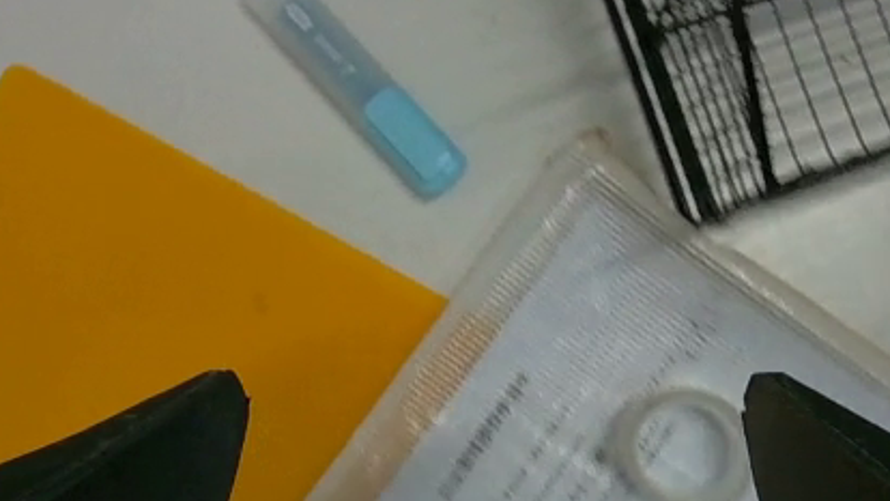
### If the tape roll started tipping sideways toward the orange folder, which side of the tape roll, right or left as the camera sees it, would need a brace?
left

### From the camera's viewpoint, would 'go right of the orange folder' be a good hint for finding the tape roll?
yes

